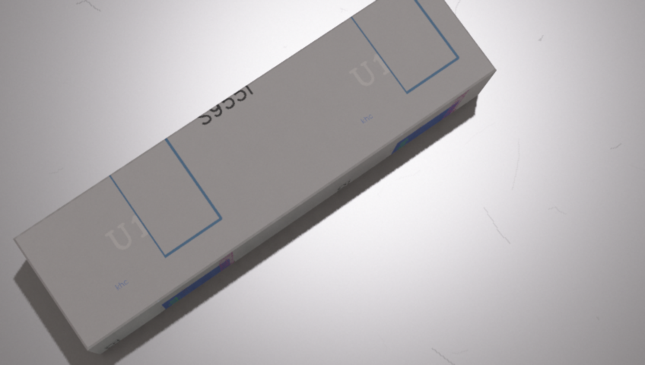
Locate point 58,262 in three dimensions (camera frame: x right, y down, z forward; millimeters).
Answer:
(-96, 29, 405)

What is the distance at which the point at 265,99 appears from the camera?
1.383 feet

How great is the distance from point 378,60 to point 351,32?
0.050 ft

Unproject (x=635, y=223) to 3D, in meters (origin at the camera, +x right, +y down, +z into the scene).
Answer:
(0.129, 0.017, 0.459)

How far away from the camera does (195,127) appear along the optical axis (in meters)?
0.418

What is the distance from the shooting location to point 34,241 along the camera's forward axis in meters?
0.406

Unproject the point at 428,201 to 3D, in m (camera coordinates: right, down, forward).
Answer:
(0.043, 0.008, 0.455)

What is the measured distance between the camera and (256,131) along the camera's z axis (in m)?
0.419

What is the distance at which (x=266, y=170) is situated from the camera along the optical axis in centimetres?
41.7

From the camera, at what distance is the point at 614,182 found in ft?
1.516

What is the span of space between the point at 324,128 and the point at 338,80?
2.0cm

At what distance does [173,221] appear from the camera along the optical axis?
41.1cm

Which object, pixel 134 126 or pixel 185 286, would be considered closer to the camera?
pixel 185 286

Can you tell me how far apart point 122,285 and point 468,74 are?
0.501 ft

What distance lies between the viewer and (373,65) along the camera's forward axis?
42.7 centimetres

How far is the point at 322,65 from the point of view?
1.396ft

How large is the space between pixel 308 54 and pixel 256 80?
2.2 cm

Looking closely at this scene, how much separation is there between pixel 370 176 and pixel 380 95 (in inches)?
1.72

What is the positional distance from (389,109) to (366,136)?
0.55 inches

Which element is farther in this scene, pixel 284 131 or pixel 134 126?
pixel 134 126
